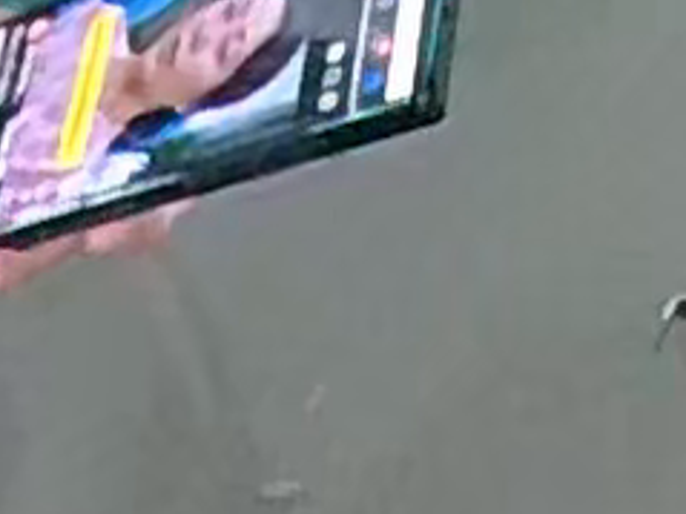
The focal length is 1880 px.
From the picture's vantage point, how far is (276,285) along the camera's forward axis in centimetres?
56.9

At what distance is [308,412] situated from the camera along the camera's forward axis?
54.8 cm

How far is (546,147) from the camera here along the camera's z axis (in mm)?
609

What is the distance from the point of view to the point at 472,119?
0.613 m

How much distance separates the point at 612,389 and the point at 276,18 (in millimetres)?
162

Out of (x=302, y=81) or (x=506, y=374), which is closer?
(x=302, y=81)

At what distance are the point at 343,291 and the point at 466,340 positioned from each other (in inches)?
1.58

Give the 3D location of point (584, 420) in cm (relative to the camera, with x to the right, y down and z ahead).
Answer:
(7.1, 4.8, 55.3)

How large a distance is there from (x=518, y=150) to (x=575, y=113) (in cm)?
2.6

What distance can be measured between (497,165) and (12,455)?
179 millimetres

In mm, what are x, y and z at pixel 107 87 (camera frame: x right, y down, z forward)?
(-63, -45, 501)

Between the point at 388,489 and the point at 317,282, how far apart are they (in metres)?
0.071

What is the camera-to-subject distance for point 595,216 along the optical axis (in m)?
0.594

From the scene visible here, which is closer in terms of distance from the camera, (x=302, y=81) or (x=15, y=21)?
(x=302, y=81)

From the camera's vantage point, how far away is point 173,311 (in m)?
0.560

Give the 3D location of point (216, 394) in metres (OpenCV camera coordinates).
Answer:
(-0.037, 0.040, 0.549)

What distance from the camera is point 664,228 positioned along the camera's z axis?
0.594 metres

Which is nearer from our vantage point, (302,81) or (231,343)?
(302,81)

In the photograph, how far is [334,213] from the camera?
58.6 centimetres

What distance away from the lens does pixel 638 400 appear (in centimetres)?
55.6

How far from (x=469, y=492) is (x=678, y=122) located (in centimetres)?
15.5
